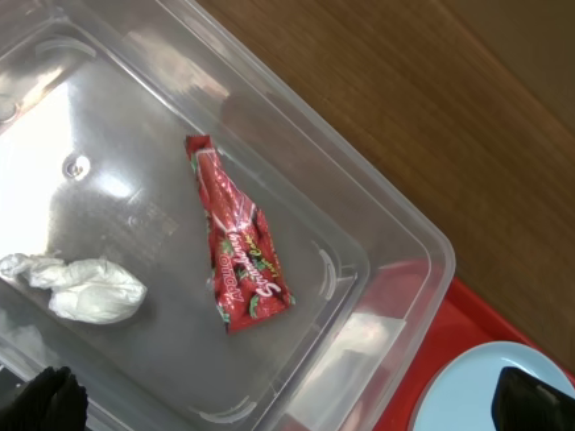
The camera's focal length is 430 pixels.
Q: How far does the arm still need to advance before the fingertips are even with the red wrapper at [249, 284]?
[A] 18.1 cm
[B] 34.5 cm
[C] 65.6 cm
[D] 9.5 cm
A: [A] 18.1 cm
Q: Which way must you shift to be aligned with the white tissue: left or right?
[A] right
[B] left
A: [B] left
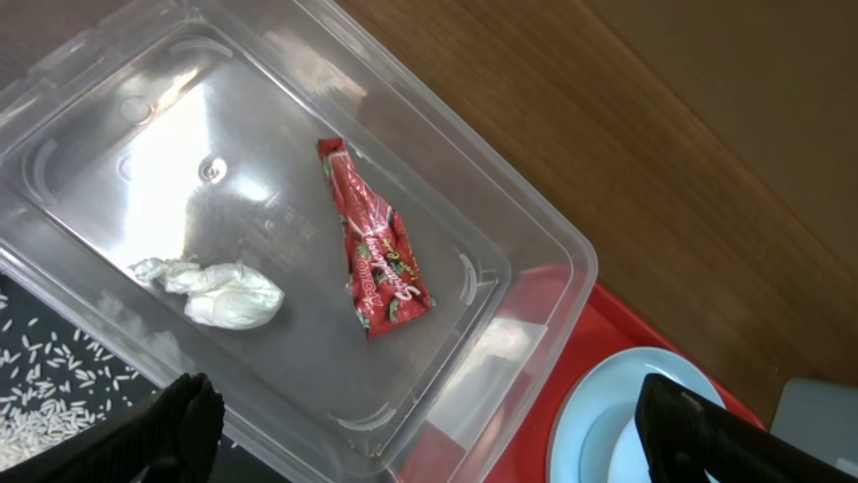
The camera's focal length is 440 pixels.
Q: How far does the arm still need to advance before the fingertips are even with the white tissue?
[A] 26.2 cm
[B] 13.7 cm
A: [B] 13.7 cm
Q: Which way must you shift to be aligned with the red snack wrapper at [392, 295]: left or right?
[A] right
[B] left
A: [B] left
